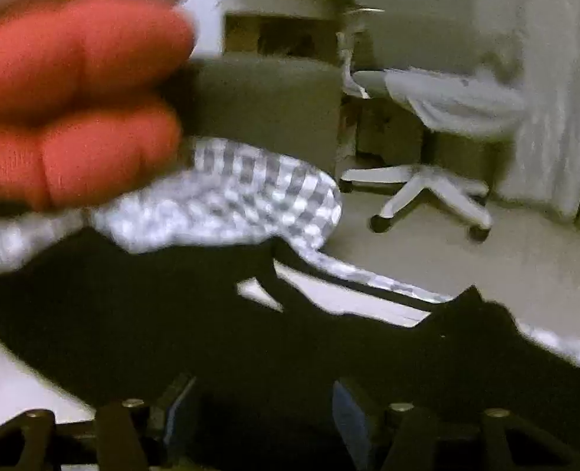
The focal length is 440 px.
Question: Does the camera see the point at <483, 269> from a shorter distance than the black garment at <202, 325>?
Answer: No.

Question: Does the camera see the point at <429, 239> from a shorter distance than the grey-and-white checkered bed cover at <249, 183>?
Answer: No.

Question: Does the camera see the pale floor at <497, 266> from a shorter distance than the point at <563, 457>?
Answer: No.

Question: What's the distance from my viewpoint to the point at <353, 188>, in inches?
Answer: The camera is 59.4 inches from the point at <353, 188>.

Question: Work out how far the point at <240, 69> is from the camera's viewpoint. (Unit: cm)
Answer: 54.3 centimetres, roughly.

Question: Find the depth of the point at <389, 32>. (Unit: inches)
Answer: Depth: 49.1 inches.

